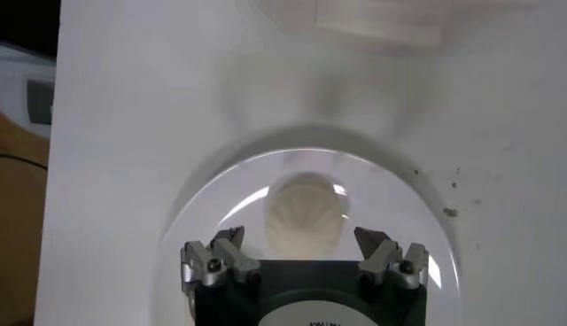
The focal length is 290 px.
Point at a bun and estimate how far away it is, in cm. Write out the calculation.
Location: (306, 213)
Endpoints: (264, 215), (346, 215)
Size in pixels = 346 - 264 = 82 px
Physical size ~ 8.8 cm
Distance from the camera = focal length * physical size / size in pixels = 290 * 8.8 / 82 = 31.1 cm
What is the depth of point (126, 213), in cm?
31.8
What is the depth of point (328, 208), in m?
0.307
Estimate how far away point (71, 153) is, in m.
0.317
